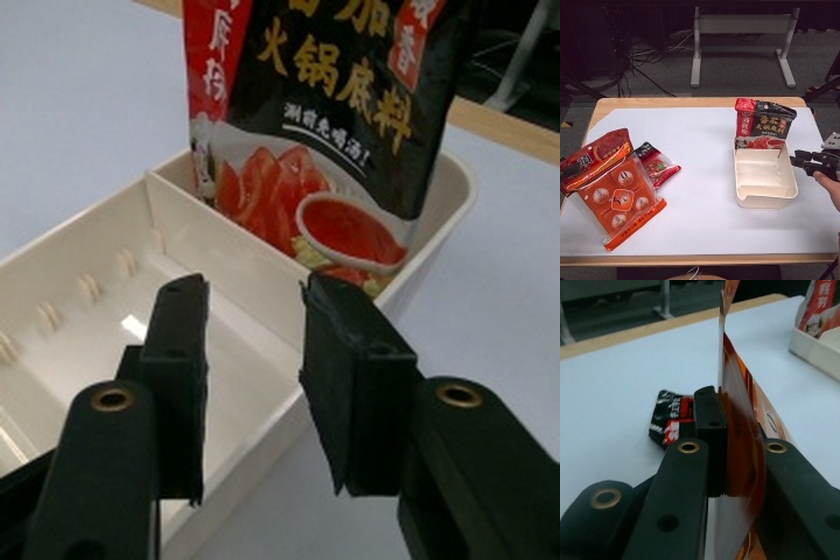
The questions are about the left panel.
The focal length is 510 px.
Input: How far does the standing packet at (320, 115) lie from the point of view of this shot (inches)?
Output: 7.2 inches.
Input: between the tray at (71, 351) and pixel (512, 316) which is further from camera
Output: Pixel (512, 316).
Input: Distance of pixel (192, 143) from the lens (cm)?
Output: 25.8 centimeters.
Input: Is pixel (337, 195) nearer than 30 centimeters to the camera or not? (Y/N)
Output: Y.
